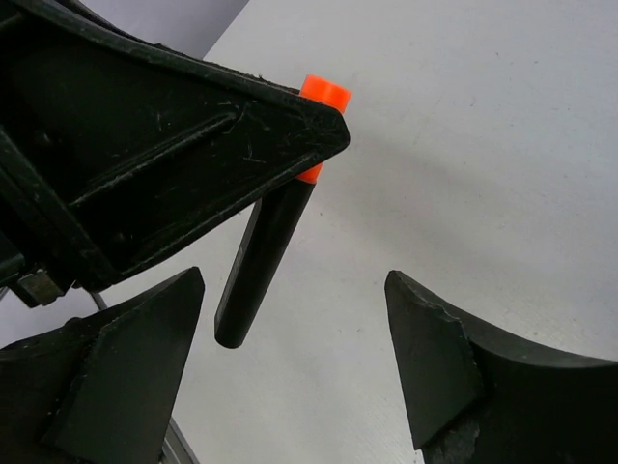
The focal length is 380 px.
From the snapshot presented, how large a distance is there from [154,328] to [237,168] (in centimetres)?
5.1

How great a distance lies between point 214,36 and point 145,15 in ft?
0.372

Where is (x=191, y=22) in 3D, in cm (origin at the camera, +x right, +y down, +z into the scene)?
(-18.2, -33.2, 57.9)

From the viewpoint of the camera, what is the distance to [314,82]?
11.8cm

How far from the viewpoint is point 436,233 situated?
34.0cm

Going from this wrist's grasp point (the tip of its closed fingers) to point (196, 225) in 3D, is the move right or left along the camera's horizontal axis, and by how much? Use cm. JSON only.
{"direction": "left", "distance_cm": 2.6}

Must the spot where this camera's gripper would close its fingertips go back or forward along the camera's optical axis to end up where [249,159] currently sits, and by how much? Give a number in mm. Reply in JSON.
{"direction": "back", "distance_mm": 38}

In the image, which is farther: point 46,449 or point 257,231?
point 257,231

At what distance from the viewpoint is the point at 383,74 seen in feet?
1.374

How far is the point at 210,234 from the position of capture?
453 millimetres

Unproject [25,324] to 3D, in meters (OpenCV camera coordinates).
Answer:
(-0.416, 0.127, 0.548)

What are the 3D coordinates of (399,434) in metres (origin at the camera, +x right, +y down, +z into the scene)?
(0.072, 0.158, 0.302)

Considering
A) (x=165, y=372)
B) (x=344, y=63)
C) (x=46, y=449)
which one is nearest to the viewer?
(x=46, y=449)

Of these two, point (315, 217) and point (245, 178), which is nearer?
point (245, 178)

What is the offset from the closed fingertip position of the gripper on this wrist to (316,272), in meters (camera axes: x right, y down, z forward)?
(0.013, 0.018, 0.229)

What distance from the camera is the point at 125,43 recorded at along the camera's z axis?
8.8 centimetres

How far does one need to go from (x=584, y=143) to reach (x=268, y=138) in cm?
31.7

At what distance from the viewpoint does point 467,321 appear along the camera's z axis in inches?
3.71

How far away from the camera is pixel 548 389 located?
0.050 metres

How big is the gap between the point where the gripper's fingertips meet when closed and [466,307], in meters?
0.215

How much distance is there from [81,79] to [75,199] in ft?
0.098

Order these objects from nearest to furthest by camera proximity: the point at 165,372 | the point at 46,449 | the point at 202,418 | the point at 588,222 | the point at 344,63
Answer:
the point at 46,449
the point at 165,372
the point at 588,222
the point at 202,418
the point at 344,63

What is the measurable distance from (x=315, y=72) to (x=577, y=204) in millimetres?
319

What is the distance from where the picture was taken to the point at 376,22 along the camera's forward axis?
448mm

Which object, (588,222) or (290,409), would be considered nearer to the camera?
(588,222)

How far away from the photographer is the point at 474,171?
34.3 centimetres

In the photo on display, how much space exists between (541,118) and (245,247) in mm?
321
